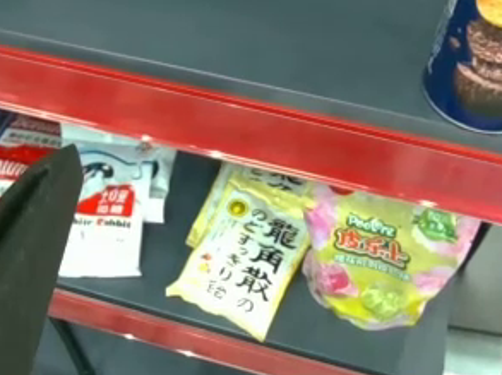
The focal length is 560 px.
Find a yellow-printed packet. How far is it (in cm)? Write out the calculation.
Position in the image: (254, 238)
Edges: (215, 313), (268, 200)
Size in pixels = √((268 − 215)² + (313 − 200)²) = 125 px
Physical size ≈ 16.3 cm
Distance from the camera = focal length × physical size ÷ size in pixels = 560 × 16.3 ÷ 125 = 73.0 cm
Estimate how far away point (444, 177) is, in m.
0.307
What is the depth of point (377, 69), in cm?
32.4
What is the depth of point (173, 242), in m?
0.735
